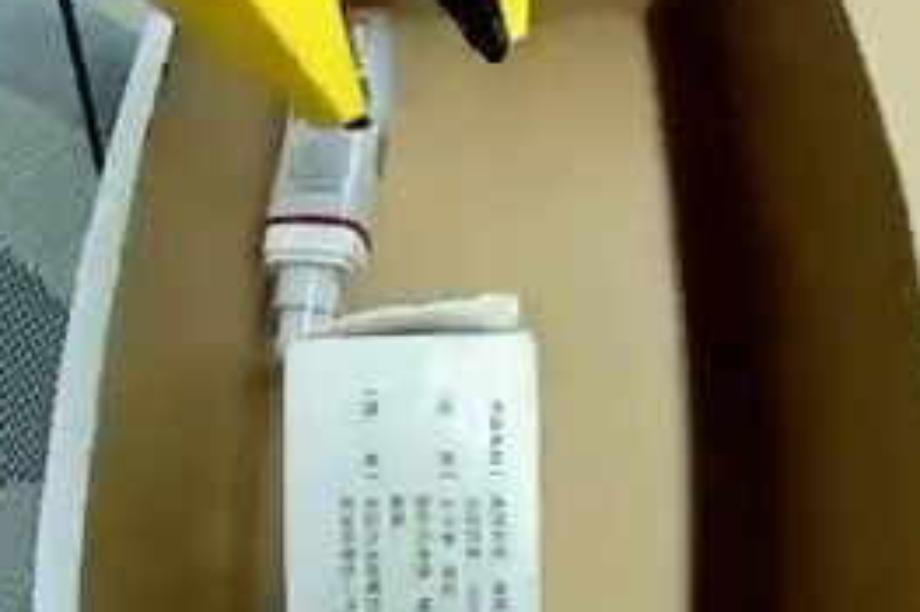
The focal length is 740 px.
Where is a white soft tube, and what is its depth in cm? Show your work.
Location: (330, 162)
Edge pixels: (277, 171), (377, 188)
Apparent span = √((377 − 277)² + (188 − 171)²) = 101 px
Actual span ≈ 2.9 cm
Depth = focal length × actual span ÷ apparent span = 740 × 2.9 ÷ 101 = 21.2 cm
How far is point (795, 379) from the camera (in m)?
0.166
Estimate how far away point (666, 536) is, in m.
0.190
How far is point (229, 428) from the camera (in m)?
0.185
